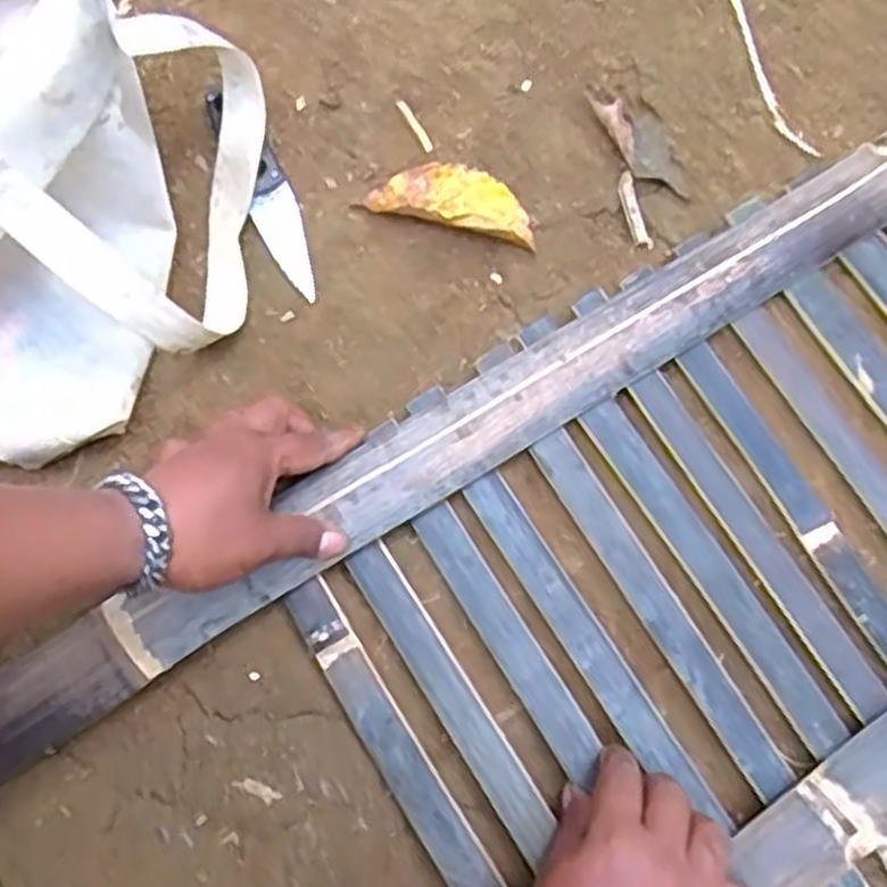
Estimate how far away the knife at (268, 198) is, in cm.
57.5
